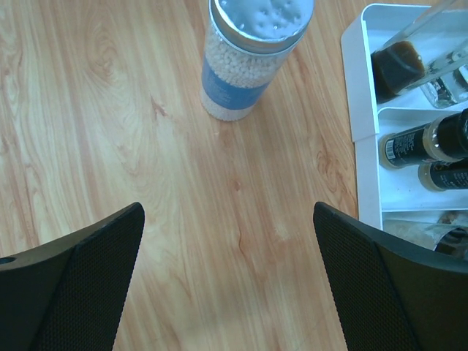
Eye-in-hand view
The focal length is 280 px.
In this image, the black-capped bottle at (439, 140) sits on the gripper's right.
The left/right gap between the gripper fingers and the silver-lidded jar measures 0.5 inches to the right.
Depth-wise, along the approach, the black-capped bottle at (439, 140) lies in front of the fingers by 3.6 inches.
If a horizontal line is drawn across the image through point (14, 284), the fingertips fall above it.
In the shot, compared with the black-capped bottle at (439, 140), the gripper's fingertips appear lower.
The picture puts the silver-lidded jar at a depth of 5.8 inches.
